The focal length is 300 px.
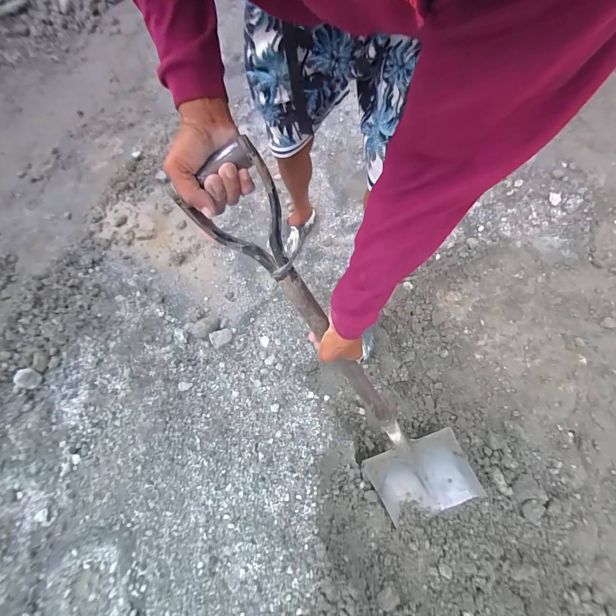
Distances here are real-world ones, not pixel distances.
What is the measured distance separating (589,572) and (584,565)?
0.018 meters

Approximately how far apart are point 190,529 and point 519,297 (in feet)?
3.917

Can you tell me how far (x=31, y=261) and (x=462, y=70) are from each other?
157.5 centimetres

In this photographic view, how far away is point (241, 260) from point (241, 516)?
79.3cm

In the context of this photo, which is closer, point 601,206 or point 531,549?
point 531,549

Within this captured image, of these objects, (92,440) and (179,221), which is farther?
(179,221)

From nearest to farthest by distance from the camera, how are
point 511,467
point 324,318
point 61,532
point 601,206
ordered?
point 324,318 < point 61,532 < point 511,467 < point 601,206

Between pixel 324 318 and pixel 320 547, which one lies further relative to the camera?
pixel 320 547

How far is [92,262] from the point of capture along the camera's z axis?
1.140 meters

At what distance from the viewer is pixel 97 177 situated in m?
1.348

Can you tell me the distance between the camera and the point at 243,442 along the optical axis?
2.625 ft

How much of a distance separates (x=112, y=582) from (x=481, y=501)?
916 millimetres

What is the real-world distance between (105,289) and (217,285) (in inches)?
15.56

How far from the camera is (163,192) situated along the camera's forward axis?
1.277 metres

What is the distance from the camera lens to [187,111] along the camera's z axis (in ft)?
1.082

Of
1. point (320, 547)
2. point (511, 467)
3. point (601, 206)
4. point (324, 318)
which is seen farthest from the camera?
point (601, 206)

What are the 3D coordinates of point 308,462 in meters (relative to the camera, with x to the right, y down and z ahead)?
(0.001, 0.393, 0.763)

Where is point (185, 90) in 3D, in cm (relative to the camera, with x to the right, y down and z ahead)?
(-13.4, -23.7, 32.8)

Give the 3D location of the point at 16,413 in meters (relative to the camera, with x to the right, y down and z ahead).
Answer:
(-0.828, 0.299, 0.853)

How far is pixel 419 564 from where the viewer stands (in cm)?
71.6

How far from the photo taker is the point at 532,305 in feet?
3.350

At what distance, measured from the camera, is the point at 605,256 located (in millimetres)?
1092

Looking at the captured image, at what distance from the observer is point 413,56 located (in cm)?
39.5
